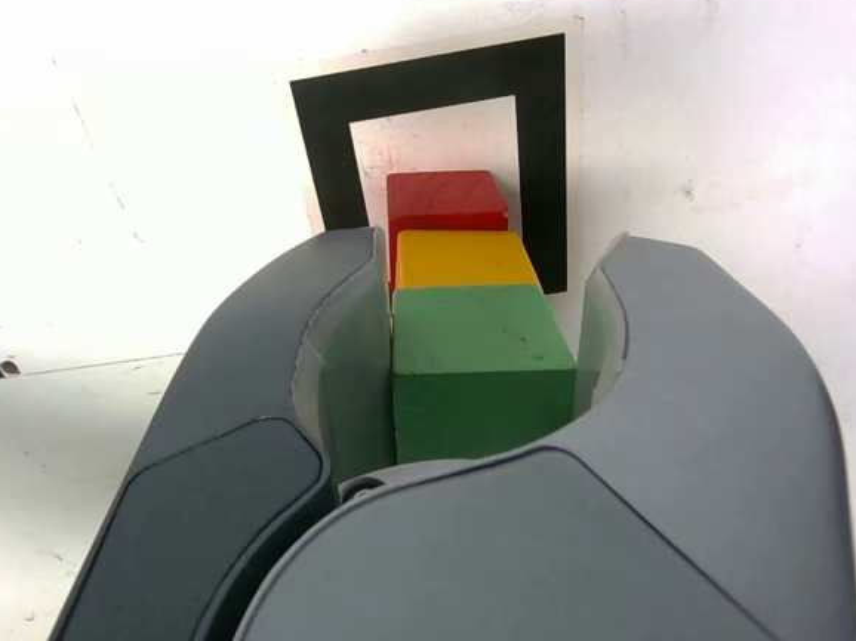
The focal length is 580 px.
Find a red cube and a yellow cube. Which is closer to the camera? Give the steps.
Red cube: at (459, 200), depth ≈ 20.1 cm
Yellow cube: at (434, 259), depth ≈ 17.1 cm
Depths: 17.1 < 20.1
Answer: yellow cube
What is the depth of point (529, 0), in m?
0.193
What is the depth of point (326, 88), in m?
0.207
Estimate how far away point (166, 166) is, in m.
0.222
